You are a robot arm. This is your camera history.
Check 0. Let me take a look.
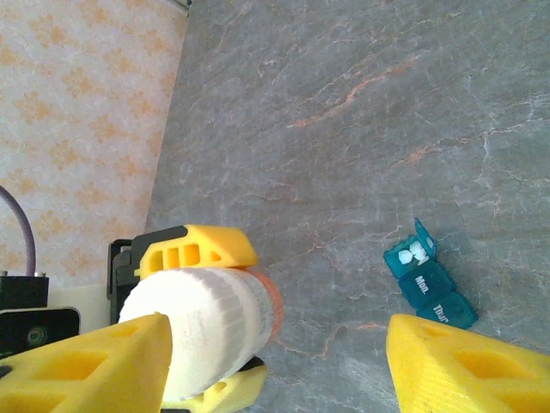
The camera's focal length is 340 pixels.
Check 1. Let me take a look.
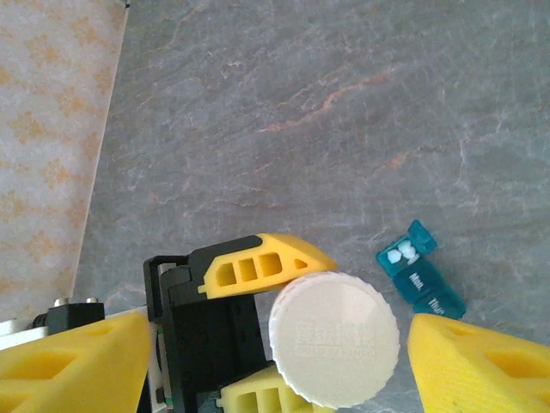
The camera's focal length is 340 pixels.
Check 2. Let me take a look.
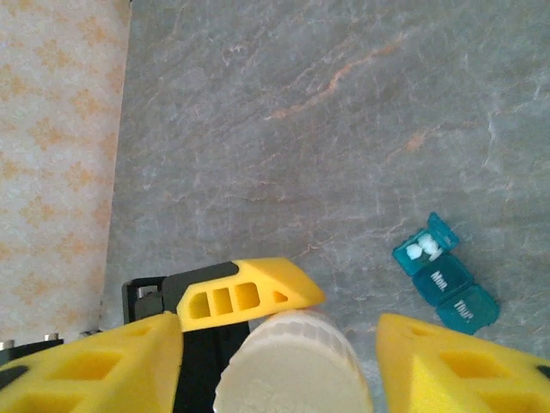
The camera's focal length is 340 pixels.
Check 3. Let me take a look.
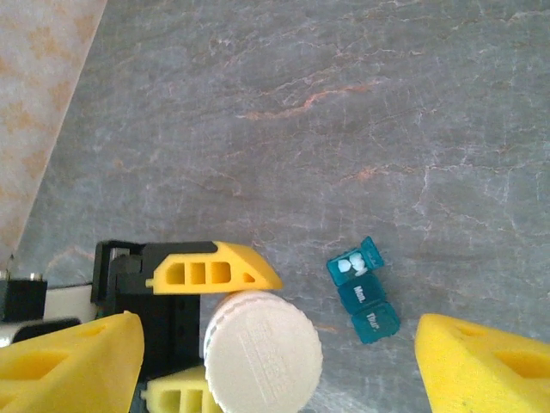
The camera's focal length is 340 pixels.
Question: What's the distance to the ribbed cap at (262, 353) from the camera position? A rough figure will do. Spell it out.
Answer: eleven centimetres

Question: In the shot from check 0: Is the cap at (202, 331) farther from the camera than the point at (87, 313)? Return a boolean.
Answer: false

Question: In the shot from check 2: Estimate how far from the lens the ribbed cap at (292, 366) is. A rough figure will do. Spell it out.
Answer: eight centimetres

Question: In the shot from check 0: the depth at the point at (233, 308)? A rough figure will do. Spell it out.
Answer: eleven centimetres

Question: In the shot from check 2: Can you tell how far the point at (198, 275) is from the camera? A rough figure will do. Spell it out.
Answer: fifteen centimetres

